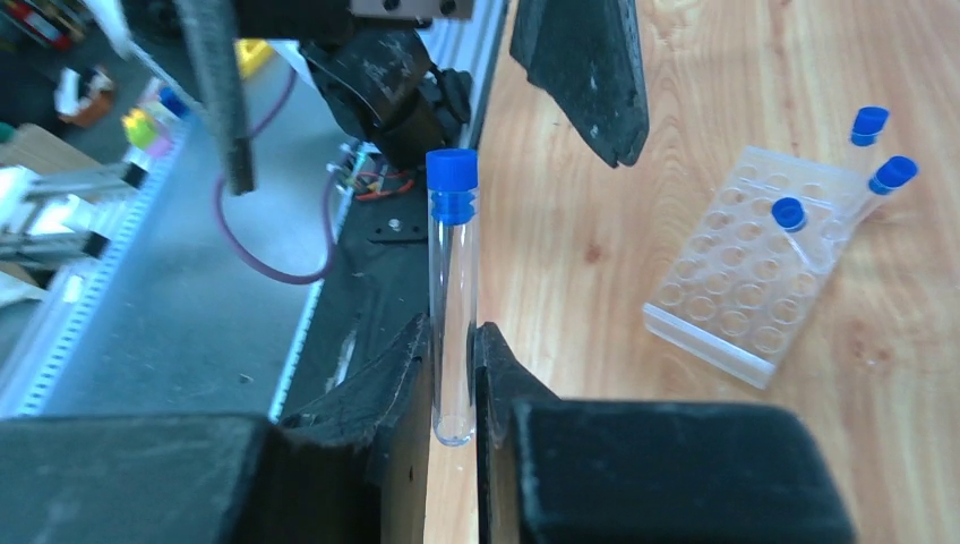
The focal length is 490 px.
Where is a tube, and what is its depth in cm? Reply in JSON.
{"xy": [451, 163], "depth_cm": 11.0}
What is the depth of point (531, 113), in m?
0.452
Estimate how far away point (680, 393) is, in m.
0.296
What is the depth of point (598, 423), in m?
0.033
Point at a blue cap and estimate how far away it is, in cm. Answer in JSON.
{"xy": [898, 170], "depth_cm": 22.3}
